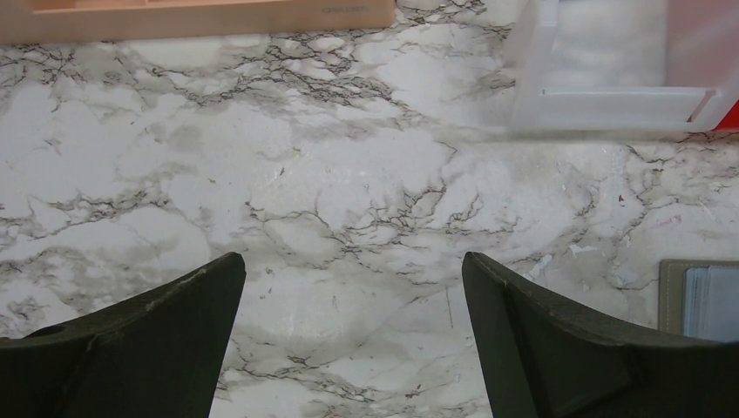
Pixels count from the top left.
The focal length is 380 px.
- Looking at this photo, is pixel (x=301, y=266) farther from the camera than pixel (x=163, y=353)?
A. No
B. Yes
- B
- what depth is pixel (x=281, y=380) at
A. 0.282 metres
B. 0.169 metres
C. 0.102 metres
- A
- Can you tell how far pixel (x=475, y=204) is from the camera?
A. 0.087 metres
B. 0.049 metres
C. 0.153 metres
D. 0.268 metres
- D
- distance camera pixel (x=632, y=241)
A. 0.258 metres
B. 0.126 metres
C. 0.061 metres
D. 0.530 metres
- A
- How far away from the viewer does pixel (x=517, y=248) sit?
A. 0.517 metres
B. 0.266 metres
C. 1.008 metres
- B
